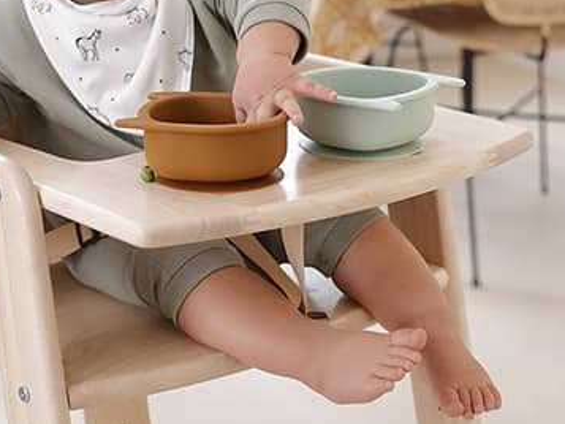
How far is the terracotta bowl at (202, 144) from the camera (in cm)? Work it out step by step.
Edge pixels: (117, 123), (287, 123)
Real span ≈ 12.0 cm
Apparent span = 287 - 117 = 170 px
Focal length ≈ 1570 px
Depth = focal length · real span / apparent span = 1570 · 12.0 / 170 = 110.8 cm
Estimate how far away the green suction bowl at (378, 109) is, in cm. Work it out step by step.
Edge pixels: (300, 104), (434, 112)
Real span ≈ 10.0 cm
Apparent span = √((434 - 300)² + (112 - 104)²) = 134 px
Depth = focal length · real span / apparent span = 1570 · 10.0 / 134 = 117.2 cm
